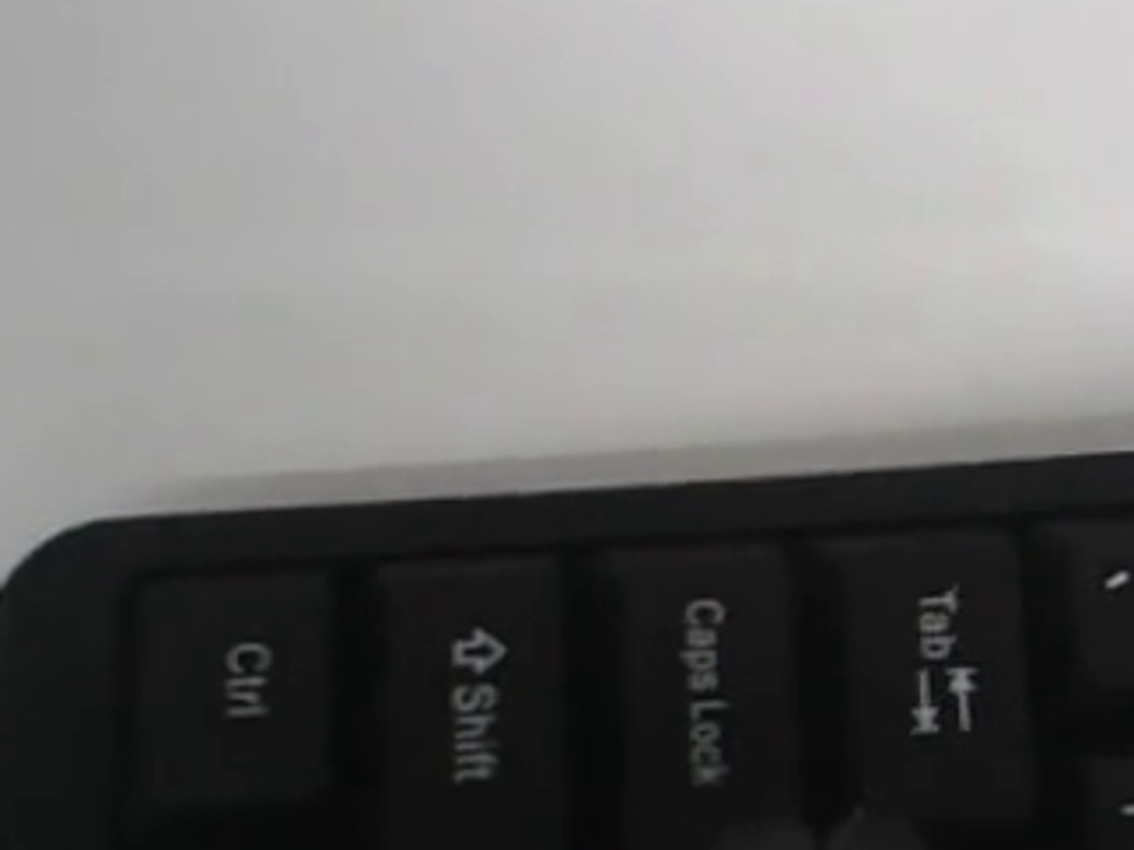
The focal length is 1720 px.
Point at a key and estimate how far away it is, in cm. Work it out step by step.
Pixel: (232, 652)
Edge pixels: (232, 578), (232, 809)
Apparent span = 809 - 578 = 231 px
Real span ≈ 1.9 cm
Depth = focal length * real span / apparent span = 1720 * 1.9 / 231 = 14.1 cm
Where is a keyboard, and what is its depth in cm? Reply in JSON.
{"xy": [334, 795], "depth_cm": 13.9}
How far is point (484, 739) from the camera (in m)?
0.14
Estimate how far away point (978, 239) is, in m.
0.17
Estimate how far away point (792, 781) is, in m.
0.14
